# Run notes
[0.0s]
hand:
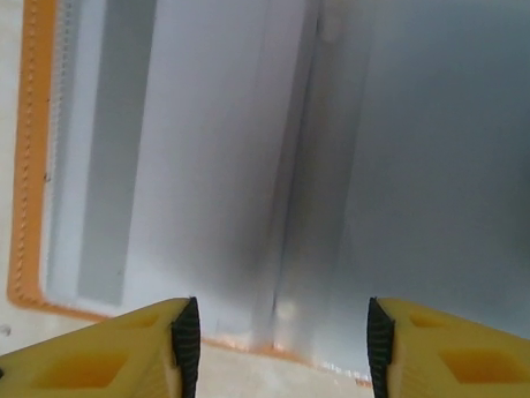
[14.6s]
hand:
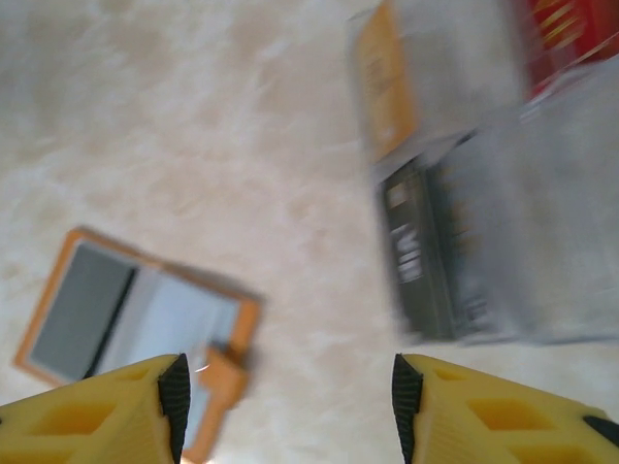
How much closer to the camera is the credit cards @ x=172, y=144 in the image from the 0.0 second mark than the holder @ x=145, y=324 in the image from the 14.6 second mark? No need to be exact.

152 mm

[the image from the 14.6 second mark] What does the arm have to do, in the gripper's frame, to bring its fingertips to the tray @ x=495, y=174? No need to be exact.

86 mm right, 16 mm up and 91 mm forward

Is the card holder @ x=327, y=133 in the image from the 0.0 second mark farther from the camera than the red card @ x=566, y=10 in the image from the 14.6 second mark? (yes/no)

no

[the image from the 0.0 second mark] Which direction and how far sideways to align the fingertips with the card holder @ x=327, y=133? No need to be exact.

10 mm right

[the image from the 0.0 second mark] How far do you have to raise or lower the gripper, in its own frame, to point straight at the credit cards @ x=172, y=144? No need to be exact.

25 mm up

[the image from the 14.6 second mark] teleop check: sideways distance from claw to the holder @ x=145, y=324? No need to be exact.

93 mm left

